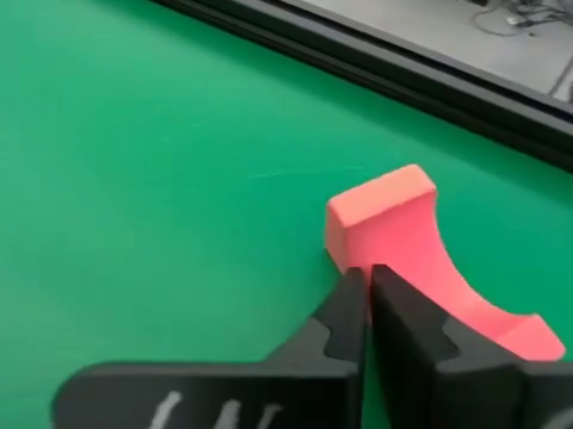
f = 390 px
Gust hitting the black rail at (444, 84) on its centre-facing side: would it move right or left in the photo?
right
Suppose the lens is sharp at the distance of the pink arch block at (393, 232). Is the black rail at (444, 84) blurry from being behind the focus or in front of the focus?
behind the focus
